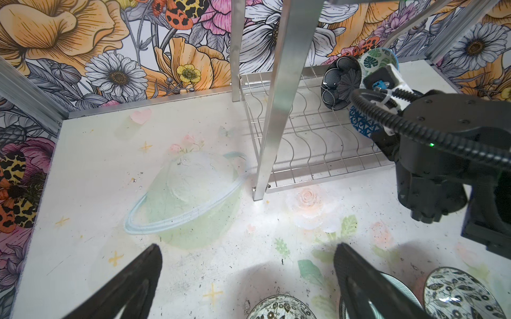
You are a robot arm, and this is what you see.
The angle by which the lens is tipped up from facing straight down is 27°.
